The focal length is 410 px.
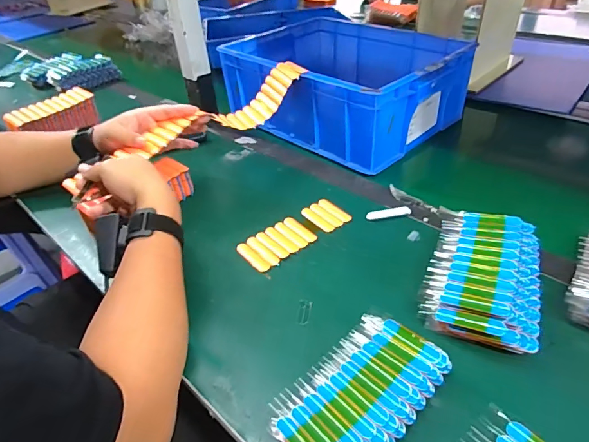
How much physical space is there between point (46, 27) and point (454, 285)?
221.4 cm

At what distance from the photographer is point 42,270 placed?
140.6 cm

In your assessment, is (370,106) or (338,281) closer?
(338,281)

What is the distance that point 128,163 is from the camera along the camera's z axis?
476 millimetres

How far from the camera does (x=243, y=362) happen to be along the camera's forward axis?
0.420 metres

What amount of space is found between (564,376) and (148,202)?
17.66 inches

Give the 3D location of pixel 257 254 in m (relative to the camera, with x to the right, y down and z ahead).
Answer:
(-0.048, 0.043, 0.531)

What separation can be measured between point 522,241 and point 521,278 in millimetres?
52

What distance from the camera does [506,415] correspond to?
0.354m

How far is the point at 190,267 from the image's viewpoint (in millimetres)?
510

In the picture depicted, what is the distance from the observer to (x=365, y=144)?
2.069ft

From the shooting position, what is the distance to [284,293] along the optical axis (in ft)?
1.572

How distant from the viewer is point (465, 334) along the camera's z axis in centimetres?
40.2

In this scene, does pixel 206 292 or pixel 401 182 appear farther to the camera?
pixel 401 182

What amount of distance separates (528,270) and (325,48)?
72.9 centimetres

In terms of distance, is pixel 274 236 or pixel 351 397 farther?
pixel 274 236

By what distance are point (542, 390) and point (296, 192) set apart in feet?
1.293

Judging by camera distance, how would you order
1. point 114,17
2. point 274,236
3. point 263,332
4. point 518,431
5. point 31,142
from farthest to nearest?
point 114,17 > point 31,142 > point 274,236 > point 263,332 > point 518,431

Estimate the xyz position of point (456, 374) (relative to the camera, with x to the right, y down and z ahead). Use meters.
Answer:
(0.149, 0.141, 0.382)

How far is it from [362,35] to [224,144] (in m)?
0.401

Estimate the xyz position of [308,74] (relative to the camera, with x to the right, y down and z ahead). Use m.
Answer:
(0.023, -0.237, 0.651)

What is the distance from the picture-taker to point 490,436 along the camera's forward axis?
0.342 meters

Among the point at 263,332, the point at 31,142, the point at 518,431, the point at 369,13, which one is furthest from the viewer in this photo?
the point at 369,13
